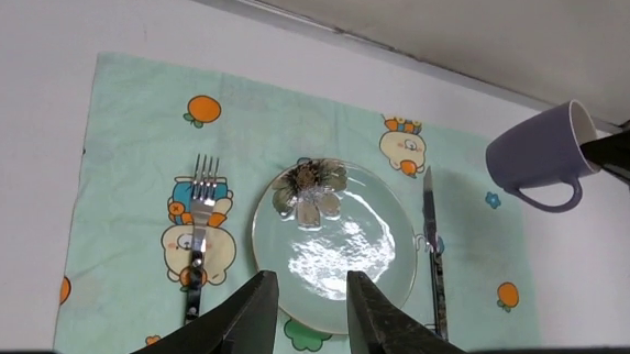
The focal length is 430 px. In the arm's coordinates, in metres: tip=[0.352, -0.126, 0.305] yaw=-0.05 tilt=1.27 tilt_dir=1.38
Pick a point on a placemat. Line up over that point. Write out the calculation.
Placemat: pixel (125, 126)
Going straight down, the gripper lands at: (197, 348)
Error right in the image ≈ -0.092 m
Error up in the image ≈ 0.214 m
Image right, in the arm's axes = (cos(yaw), sin(yaw)) = (cos(-0.05), sin(-0.05)) = (0.999, -0.050)
Image up, in the arm's axes = (-sin(yaw), cos(yaw)) = (0.050, 0.999)
Move = error right · image right + error up · image up = -0.092 · (0.999, -0.050) + 0.214 · (0.050, 0.999) = (-0.081, 0.218) m
Target = tip + move = (0.352, -0.126) + (-0.081, 0.218) = (0.271, 0.092) m
Length of the move = √((-0.081)² + 0.218²) = 0.233 m
Lined up already (within 0.02 m)? 0.233 ≥ 0.02, so no
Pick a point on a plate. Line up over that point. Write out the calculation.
Plate: pixel (335, 238)
Going straight down, the gripper lands at: (197, 348)
Error right in the image ≈ 0.139 m
Error up in the image ≈ 0.125 m
Image right, in the arm's axes = (cos(yaw), sin(yaw)) = (cos(-0.05), sin(-0.05)) = (0.999, -0.050)
Image up, in the arm's axes = (-sin(yaw), cos(yaw)) = (0.050, 0.999)
Move = error right · image right + error up · image up = 0.139 · (0.999, -0.050) + 0.125 · (0.050, 0.999) = (0.145, 0.118) m
Target = tip + move = (0.352, -0.126) + (0.145, 0.118) = (0.497, -0.008) m
Length of the move = √(0.145² + 0.118²) = 0.187 m
Lined up already (within 0.02 m)? 0.187 ≥ 0.02, so no
